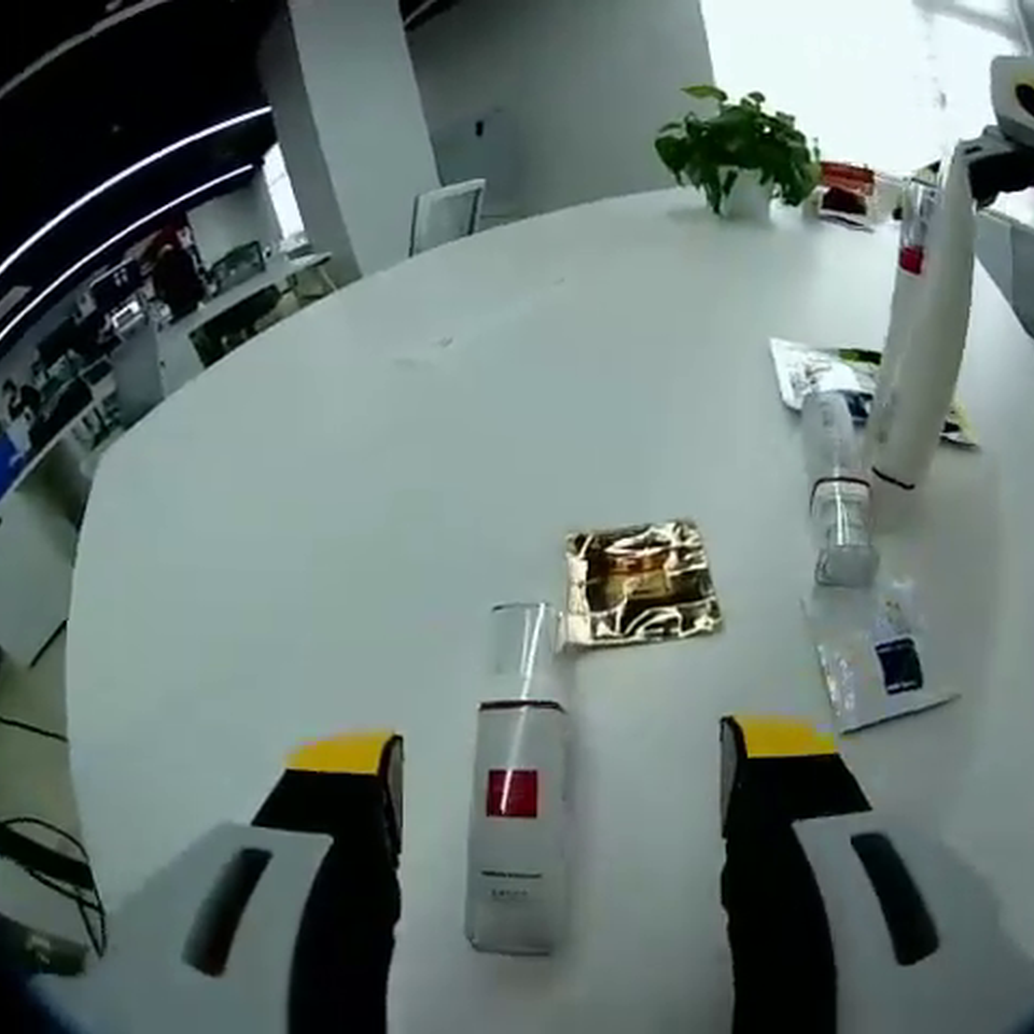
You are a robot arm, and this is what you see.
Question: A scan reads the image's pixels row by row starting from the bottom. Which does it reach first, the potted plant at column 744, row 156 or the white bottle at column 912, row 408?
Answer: the white bottle

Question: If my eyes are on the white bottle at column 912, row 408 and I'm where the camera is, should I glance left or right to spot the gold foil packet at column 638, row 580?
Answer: left

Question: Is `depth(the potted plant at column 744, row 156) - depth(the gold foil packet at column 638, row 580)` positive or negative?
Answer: positive

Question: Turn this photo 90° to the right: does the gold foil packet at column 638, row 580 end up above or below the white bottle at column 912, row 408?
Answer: above

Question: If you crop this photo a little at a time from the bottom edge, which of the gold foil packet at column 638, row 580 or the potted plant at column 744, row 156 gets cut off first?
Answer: the gold foil packet

